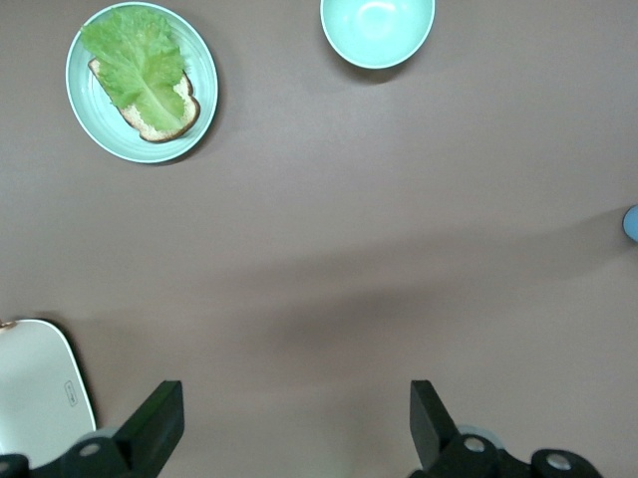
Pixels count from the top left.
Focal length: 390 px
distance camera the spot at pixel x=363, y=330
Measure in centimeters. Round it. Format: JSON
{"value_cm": 59}
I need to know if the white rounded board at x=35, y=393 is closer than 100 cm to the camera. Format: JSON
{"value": true}
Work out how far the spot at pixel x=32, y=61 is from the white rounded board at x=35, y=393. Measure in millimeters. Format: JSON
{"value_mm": 493}
